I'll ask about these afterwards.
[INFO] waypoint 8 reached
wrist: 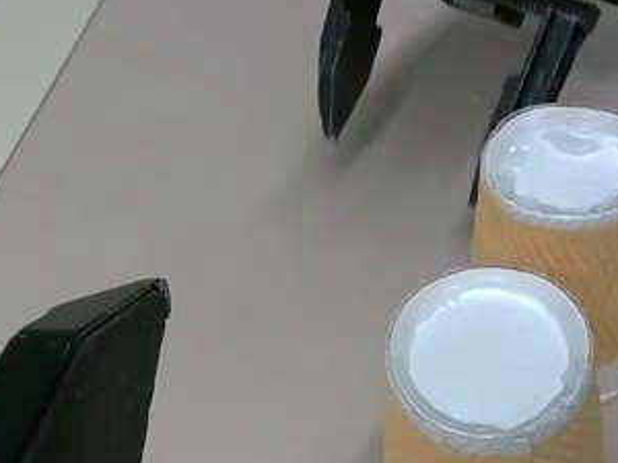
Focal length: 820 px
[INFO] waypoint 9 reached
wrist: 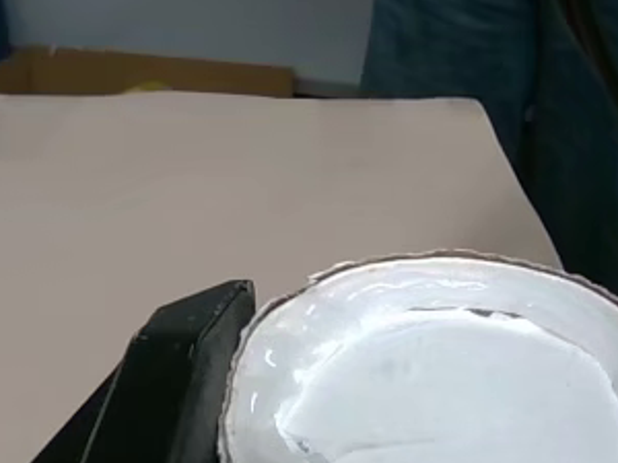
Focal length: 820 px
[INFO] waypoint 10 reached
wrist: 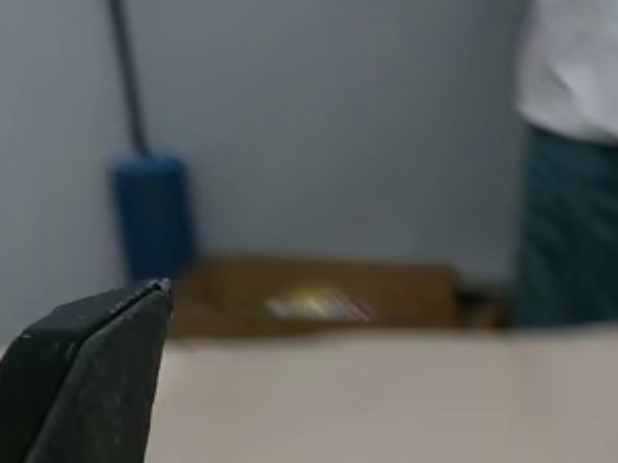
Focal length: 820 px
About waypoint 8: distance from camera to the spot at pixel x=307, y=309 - 12.4 inches
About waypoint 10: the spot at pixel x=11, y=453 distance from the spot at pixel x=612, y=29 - 32.7 inches
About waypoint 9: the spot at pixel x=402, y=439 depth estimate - 2.9 inches
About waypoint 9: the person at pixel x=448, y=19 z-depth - 30.0 inches
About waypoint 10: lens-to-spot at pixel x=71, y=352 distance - 3.0 inches
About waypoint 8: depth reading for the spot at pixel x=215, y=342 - 12.3 inches
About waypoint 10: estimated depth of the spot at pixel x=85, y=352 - 3.0 inches
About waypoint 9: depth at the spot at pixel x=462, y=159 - 21.3 inches
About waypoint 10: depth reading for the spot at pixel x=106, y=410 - 3.1 inches
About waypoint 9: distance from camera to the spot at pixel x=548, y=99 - 31.2 inches
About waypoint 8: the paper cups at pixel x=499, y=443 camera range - 7.2 inches
